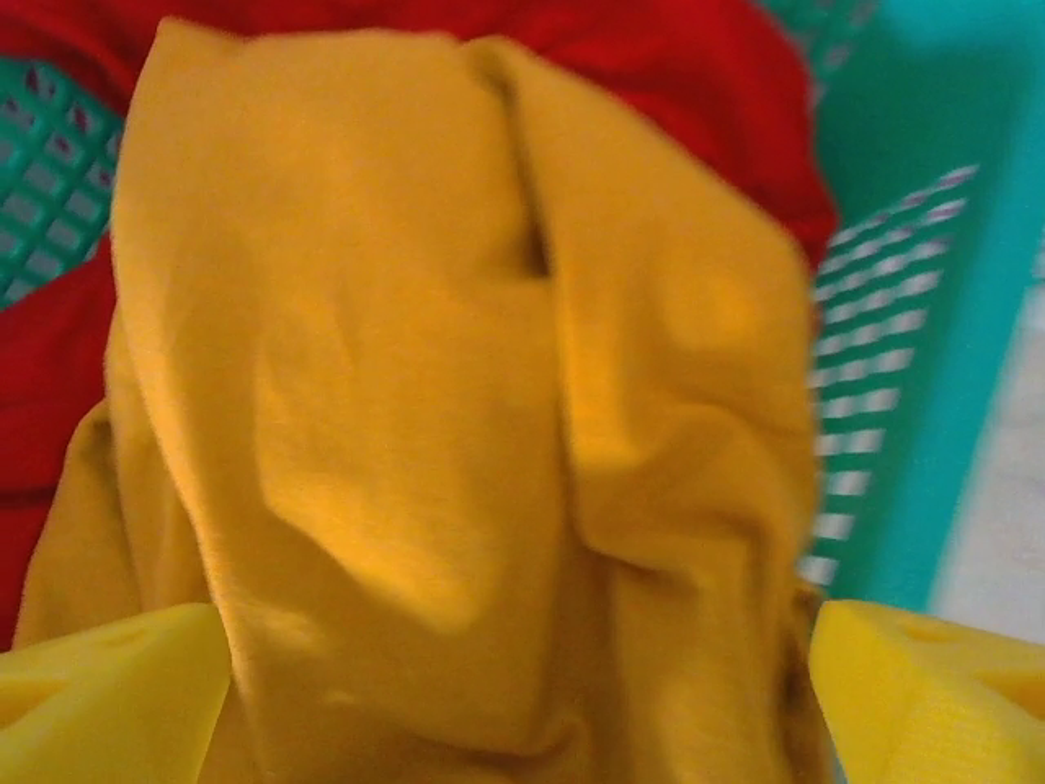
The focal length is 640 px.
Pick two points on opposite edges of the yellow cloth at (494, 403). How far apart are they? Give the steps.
Real span ~ 16.5 cm
Opposite edges: (106, 403), (809, 403)
Span in pixels = 809 - 106 = 703 px
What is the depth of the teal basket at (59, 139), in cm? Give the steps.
Real span ~ 5.4 cm
Opposite edges: (61, 74), (61, 273)
Span in pixels = 273 - 74 = 199 px
Depth = focal length * real span / span in pixels = 640 * 5.4 / 199 = 17.4 cm
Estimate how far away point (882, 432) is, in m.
0.140
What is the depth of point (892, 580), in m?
0.124
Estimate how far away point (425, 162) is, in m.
0.138
